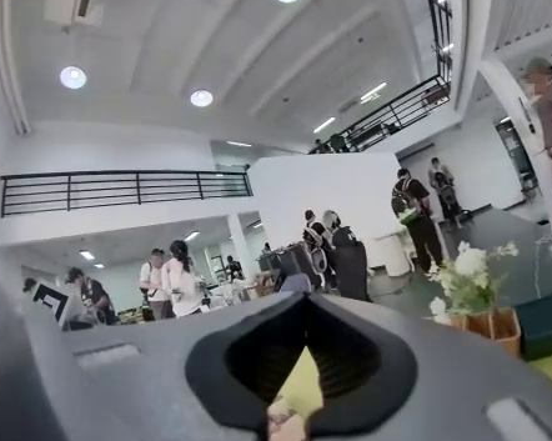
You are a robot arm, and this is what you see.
Who's farther from the camera here, pixel (257, 169) or pixel (236, 286)? Answer: When pixel (257, 169) and pixel (236, 286) are compared by camera distance, the farther is pixel (257, 169).
Depth ordering question: pixel (174, 99) in front of pixel (312, 98) relative to the camera? Answer: yep
Could you estimate how far pixel (136, 149) is from the camera, in meters? Answer: From the lens, pixel (136, 149) is about 3.9 m away.
Need depth of pixel (261, 211) from the camera. Report lengths in meters. Answer: Pixel (261, 211) lies at roughly 5.1 m from the camera.
What distance separates pixel (406, 79) from the camera, in meters? Answer: The distance from the camera to pixel (406, 79) is 4.6 m.
